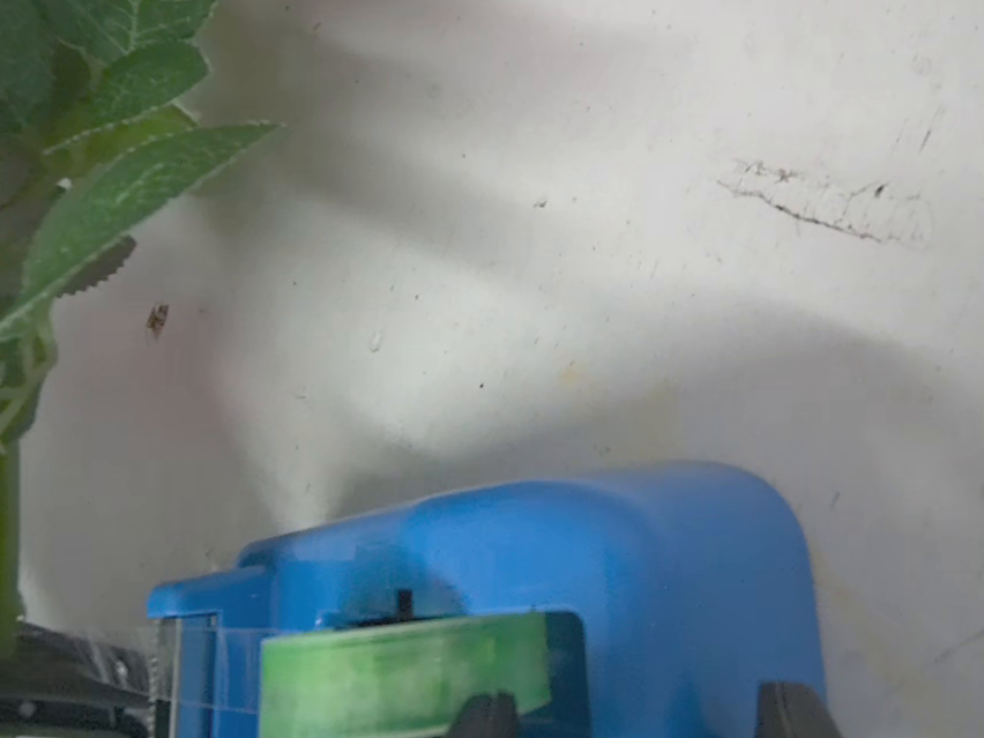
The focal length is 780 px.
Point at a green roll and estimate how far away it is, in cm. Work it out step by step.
Location: (369, 686)
Edges: (259, 698), (547, 666)
Apparent size = √((547 - 259)² + (698 - 666)²) = 290 px
Real size ≈ 3.6 cm
Depth = focal length × real size / apparent size = 780 × 3.6 / 290 = 9.7 cm
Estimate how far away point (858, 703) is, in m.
0.119
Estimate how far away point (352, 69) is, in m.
0.202
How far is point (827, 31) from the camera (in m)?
0.142
